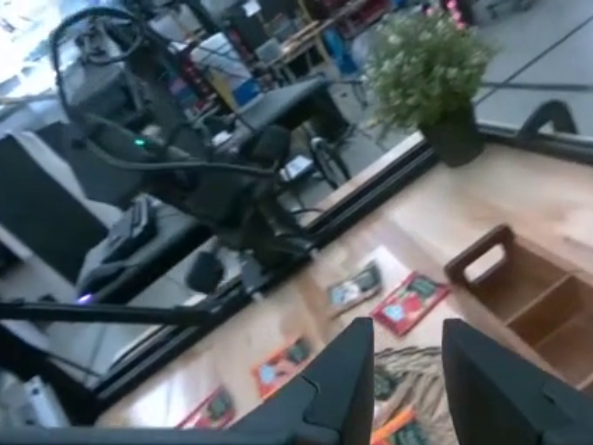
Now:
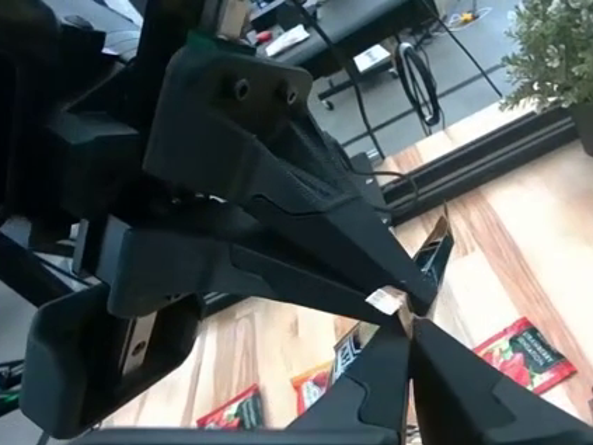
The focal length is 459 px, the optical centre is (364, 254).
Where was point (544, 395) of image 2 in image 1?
[432, 311]
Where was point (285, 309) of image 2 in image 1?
[239, 330]
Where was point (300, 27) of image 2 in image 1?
[224, 131]
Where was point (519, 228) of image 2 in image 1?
[407, 223]
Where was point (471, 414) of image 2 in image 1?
on the gripper
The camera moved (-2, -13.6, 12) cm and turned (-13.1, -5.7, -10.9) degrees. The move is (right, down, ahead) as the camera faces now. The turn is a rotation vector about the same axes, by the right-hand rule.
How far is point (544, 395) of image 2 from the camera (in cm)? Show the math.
In image 1: (432, 311)
Lens distortion: small
Corrected for the turn = (432, 311) rotated by (13.1, 5.7, 10.9) degrees = (477, 223)
Disparity in y = 223 − 395 = -172 px
Pixels from centre = 223 − 254 = -31 px
Depth = (focal length × move down − pixels from centre × move ahead) / disparity = (459 × (-13.6) − (-31) × 12) / (-172) = (-6242.4 − (-372)) / (-172) = -5870.4 / (-172) = 34.1 cm
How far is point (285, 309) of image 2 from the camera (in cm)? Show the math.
In image 1: (239, 330)
Lens distortion: small
Corrected for the turn = (239, 330) rotated by (13.1, 5.7, 10.9) degrees = (286, 204)
Disparity in y = 204 − 309 = -105 px
Pixels from centre = 204 − 254 = -50 px
Depth = (focal length × move down − pixels from centre × move ahead) / disparity = (459 × (-13.6) − (-50) × 12) / (-105) = (-6242.4 − (-600)) / (-105) = -5642.4 / (-105) = 53.7 cm
